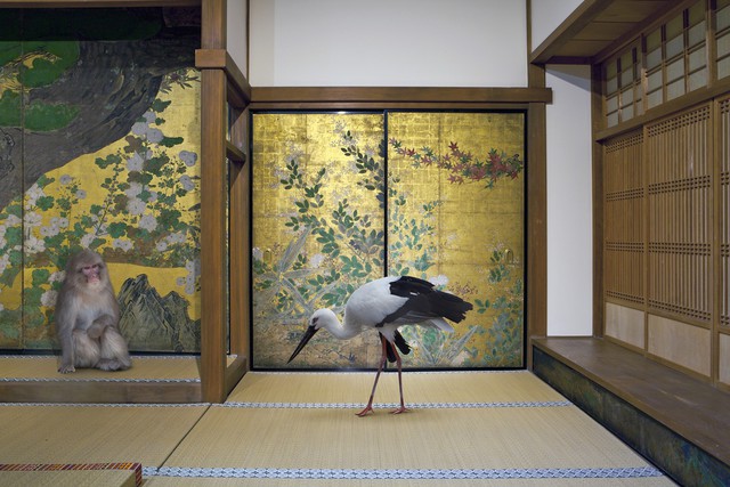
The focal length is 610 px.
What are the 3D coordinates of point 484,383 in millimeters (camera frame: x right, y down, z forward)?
(775, 913, 3975)

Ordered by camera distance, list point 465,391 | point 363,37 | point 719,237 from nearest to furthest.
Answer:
1. point 719,237
2. point 465,391
3. point 363,37

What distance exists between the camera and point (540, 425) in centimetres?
308

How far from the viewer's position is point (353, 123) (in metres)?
4.42

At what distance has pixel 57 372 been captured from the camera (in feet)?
12.3

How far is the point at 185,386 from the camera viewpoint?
349 cm

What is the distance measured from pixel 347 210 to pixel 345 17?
4.60ft

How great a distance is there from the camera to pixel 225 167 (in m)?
3.60

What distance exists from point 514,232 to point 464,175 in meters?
0.55

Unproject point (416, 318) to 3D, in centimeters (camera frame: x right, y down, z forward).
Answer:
(27, 39, 319)

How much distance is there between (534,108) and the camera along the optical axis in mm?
4379

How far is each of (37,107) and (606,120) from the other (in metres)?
4.03

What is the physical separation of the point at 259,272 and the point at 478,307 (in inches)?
63.3

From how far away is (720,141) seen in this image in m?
2.94

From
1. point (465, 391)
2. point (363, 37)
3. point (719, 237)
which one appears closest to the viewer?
point (719, 237)

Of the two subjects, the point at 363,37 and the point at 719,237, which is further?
the point at 363,37

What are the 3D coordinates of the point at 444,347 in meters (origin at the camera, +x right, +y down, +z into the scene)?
(0.57, 0.75, 4.40)

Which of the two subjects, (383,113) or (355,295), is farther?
(383,113)

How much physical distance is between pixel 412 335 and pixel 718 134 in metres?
2.32

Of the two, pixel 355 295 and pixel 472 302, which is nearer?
pixel 355 295

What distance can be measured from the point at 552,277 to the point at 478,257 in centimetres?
55

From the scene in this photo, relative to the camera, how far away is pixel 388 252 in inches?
173

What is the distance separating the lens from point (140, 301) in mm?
4367
